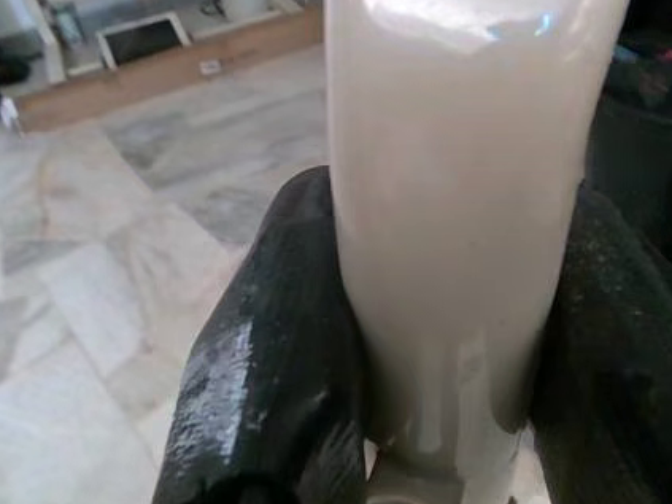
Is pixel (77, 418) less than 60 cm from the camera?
no
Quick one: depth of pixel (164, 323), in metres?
approximately 1.088 m
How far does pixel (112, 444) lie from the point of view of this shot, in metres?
approximately 0.940 m
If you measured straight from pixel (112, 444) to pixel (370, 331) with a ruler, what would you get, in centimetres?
approximately 96.8 cm
